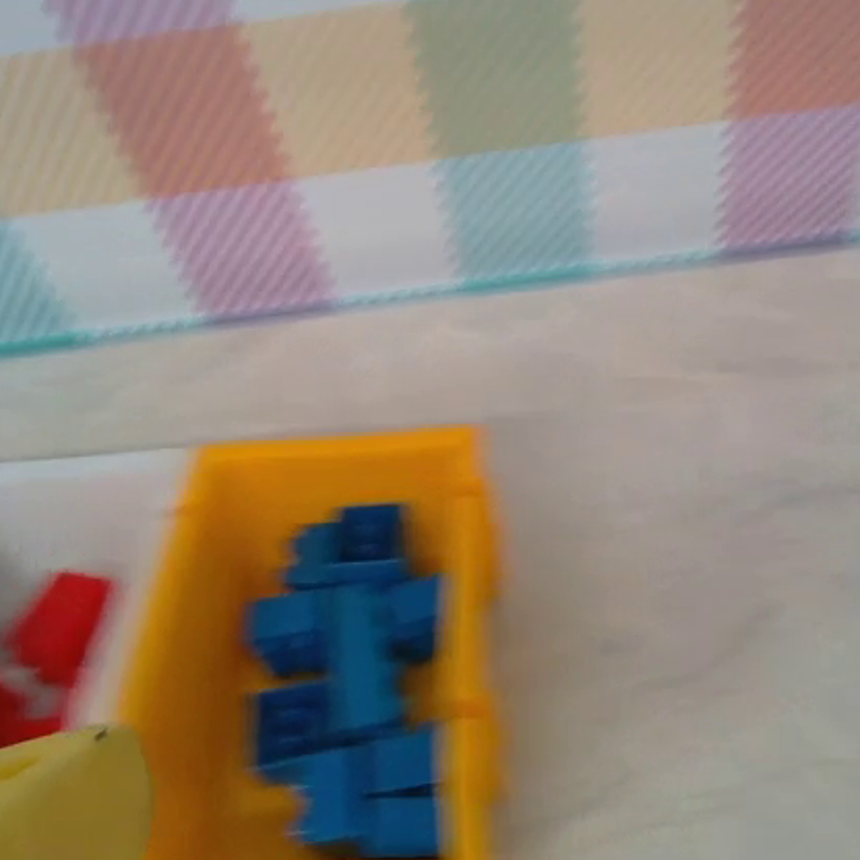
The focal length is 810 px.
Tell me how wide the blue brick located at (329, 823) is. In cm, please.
1.9 cm
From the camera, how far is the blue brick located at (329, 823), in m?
0.275 m
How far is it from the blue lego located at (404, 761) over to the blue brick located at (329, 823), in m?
0.032 m
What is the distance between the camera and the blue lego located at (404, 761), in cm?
28.9 cm
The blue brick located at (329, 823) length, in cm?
3.2 cm
